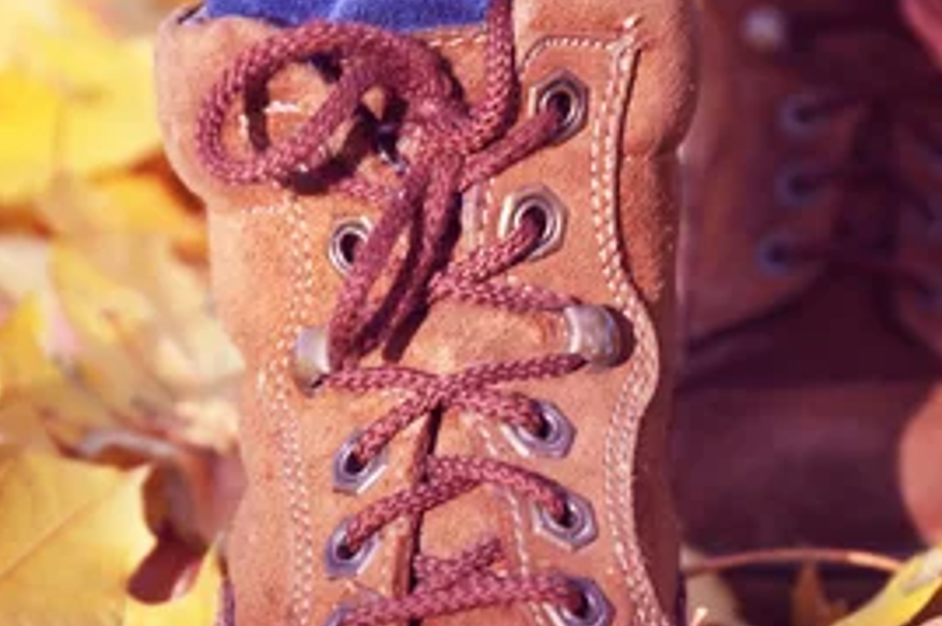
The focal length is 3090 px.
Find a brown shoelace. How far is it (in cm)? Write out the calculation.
Location: (411, 274)
Edges: (348, 22), (481, 603)
Size in the image = sqrt((481 - 348)^2 + (603 - 22)^2) = 596 px
Real size: about 11.0 cm
Distance from the camera = focal length * real size / size in the image = 3090 * 11.0 / 596 = 57.0 cm
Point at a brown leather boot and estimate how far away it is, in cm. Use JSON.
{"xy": [463, 610], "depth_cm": 56.8}
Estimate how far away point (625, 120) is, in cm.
57.5
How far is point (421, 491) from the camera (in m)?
0.57
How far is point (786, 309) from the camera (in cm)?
77.6
